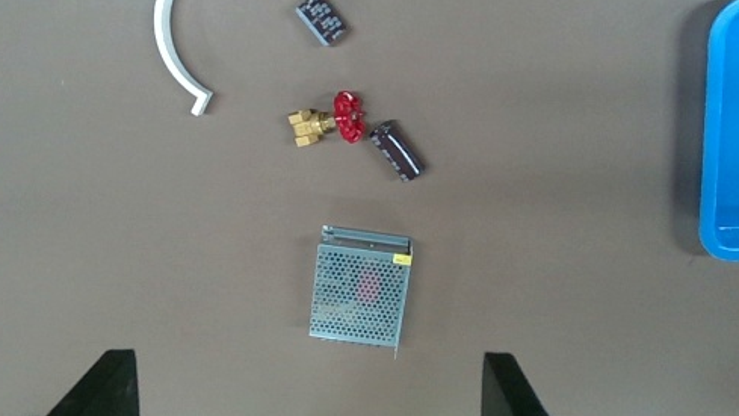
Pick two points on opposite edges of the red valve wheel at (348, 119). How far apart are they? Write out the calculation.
Real size ≈ 5.2 cm
Endpoints: (345, 90), (352, 143)
Apparent size = √((352 - 345)² + (143 - 90)²) = 53 px
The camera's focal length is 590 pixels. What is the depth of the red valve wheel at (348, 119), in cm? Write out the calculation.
Distance from the camera = focal length · real size / apparent size = 590 · 5.2 / 53 = 57.9 cm
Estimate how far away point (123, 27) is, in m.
0.610
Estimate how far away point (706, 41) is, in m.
0.574
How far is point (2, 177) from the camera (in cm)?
66.1
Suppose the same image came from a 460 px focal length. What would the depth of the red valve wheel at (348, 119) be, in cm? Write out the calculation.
Distance from the camera = focal length · real size / apparent size = 460 · 5.2 / 53 = 45.1 cm
